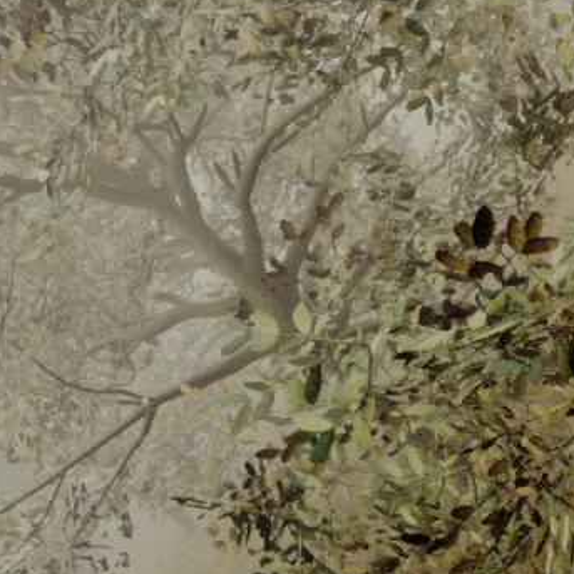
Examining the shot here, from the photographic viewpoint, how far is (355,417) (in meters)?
2.04

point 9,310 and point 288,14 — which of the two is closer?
point 288,14

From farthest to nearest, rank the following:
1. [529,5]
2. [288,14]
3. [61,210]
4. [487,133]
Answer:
[529,5] > [487,133] > [61,210] > [288,14]

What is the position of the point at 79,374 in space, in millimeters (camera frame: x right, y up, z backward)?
(-3140, -1275, -8503)

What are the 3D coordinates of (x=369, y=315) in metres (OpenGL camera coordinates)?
(1.68, -0.51, -10.74)

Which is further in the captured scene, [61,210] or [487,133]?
[487,133]

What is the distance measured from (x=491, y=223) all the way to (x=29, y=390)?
379cm

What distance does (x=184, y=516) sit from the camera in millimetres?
19071

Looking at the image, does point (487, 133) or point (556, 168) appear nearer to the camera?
point (487, 133)

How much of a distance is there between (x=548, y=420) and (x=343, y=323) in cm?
369

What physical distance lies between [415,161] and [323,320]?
142 cm

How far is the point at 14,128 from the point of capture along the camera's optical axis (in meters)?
5.44

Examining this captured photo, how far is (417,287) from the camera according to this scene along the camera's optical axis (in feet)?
12.2

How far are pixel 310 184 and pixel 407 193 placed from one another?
843 millimetres

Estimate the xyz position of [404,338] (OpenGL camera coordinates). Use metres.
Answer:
(0.59, -0.25, -2.68)

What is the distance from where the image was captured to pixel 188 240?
6.36 m

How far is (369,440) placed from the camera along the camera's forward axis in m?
1.97

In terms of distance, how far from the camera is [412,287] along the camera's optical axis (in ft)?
12.3

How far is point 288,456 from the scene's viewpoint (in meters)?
3.20

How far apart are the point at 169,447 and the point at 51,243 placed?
376 inches

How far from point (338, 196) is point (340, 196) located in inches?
0.5

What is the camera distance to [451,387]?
2.71 meters

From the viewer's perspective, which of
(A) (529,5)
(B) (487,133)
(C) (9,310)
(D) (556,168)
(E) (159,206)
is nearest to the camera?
(C) (9,310)
